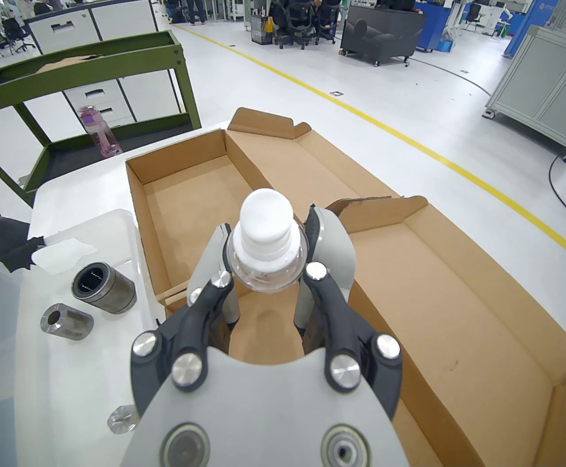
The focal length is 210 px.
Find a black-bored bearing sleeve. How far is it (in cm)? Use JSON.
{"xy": [104, 288], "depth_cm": 25.7}
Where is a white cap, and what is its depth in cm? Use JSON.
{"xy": [267, 234], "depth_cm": 7.6}
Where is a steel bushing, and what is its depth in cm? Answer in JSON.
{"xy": [66, 321], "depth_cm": 25.3}
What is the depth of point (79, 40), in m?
1.28
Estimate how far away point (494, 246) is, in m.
1.07
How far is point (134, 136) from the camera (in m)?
0.95
